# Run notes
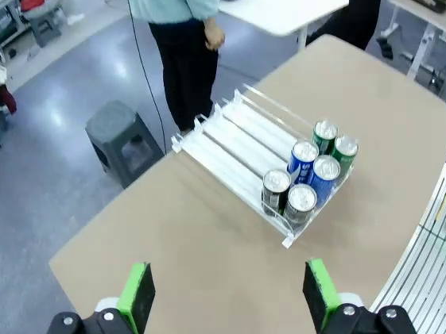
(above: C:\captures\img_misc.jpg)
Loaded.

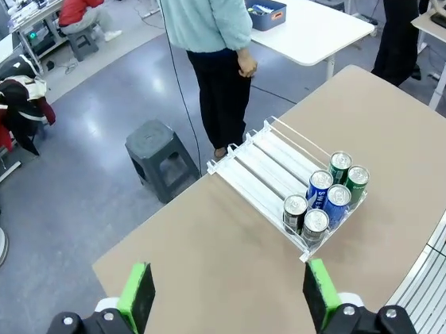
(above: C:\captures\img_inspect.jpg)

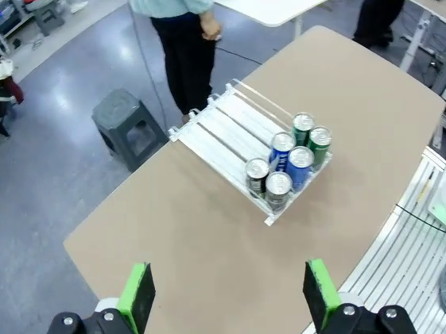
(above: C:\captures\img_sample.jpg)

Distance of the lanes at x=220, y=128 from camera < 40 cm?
No.
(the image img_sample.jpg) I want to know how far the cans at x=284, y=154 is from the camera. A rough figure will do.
About 60 cm.
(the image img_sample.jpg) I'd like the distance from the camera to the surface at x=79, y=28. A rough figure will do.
About 286 cm.
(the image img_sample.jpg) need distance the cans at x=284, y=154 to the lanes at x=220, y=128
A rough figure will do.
About 26 cm.
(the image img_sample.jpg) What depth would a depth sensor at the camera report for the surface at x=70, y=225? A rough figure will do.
About 167 cm.
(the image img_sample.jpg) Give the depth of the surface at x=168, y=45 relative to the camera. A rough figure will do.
About 134 cm.
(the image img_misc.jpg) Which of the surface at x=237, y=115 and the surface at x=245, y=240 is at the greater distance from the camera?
The surface at x=237, y=115.
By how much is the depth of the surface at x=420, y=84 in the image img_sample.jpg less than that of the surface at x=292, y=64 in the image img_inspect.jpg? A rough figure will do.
170 cm.
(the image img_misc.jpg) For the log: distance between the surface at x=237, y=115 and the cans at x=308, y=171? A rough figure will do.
About 30 cm.
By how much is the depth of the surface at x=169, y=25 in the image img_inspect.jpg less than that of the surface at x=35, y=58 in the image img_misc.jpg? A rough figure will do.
166 cm.
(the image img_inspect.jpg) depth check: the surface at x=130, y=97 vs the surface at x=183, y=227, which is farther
The surface at x=130, y=97.
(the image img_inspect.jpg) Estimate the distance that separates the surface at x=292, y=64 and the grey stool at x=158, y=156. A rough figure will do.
About 166 cm.
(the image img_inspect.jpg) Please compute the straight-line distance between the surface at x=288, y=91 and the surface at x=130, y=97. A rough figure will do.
About 145 cm.
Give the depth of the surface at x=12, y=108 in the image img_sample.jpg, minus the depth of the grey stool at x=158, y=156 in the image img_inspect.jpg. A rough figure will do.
73 cm.
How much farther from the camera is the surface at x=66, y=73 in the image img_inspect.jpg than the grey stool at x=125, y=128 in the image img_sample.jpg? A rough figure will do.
167 cm.
